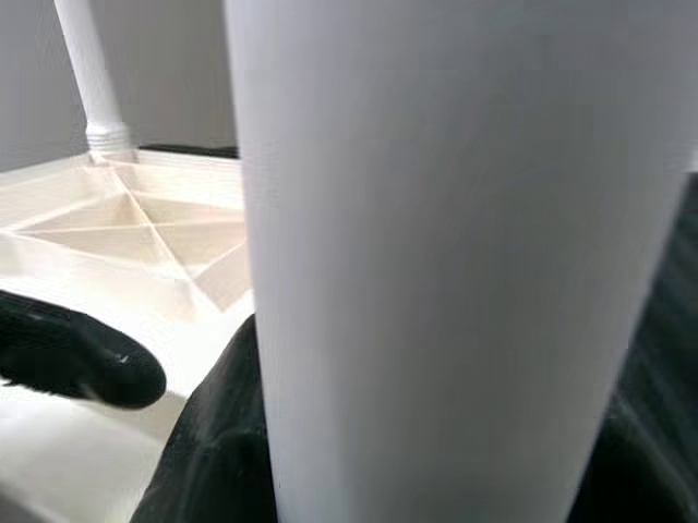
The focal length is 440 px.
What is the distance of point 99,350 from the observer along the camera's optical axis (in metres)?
0.114

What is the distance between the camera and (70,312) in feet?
0.379

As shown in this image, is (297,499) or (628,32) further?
(297,499)

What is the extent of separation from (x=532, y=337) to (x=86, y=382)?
114 millimetres

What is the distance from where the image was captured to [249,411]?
58 millimetres

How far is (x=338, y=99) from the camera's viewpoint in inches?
1.65

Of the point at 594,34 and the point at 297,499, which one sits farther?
the point at 297,499

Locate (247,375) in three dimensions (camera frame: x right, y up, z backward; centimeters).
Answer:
(-1.5, -1.7, -6.3)

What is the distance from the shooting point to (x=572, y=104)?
3.9 centimetres

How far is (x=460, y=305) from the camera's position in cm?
4.7

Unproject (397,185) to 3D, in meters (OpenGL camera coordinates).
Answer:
(0.005, 0.007, -0.043)

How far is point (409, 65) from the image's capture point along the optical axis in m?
0.039

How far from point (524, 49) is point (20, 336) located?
0.134 m

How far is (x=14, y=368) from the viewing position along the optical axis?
0.121 meters

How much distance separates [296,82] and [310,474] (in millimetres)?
47

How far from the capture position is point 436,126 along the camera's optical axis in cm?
4.0

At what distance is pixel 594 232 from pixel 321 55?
0.032m

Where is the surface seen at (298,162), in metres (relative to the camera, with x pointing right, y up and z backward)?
(-0.005, 0.010, -0.047)
